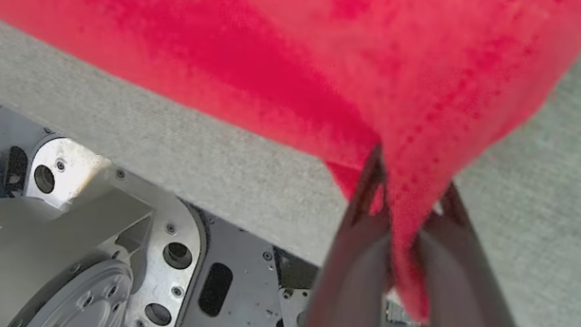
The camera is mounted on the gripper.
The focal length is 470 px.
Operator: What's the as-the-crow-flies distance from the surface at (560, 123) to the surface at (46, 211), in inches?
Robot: 16.3 in
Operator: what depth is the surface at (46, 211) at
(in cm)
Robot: 41.9 cm
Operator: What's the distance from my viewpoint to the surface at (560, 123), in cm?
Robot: 9.1 cm
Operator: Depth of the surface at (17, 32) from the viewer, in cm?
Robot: 15.8 cm
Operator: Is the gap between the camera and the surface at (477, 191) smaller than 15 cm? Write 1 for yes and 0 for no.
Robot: 1
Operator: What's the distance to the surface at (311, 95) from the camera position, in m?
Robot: 0.112 m
